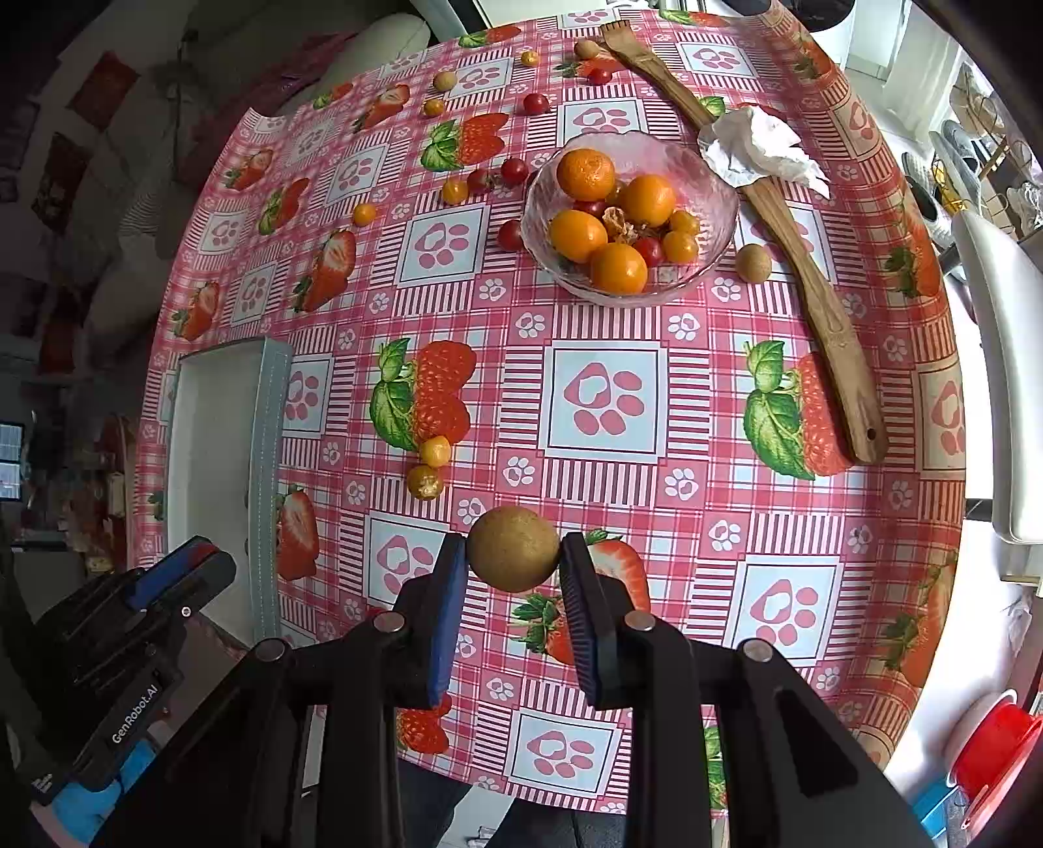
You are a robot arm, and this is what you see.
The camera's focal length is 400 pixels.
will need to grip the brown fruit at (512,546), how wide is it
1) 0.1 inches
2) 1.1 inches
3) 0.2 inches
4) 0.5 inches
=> 2)
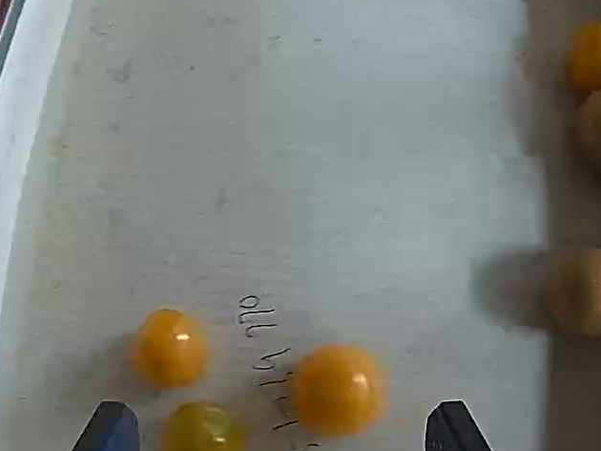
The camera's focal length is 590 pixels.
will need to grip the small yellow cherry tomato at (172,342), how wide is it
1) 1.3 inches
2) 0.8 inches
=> 2)
